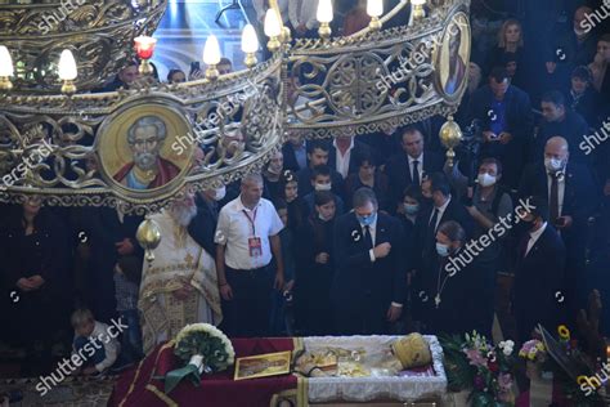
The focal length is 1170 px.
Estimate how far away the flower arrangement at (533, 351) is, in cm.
907.8
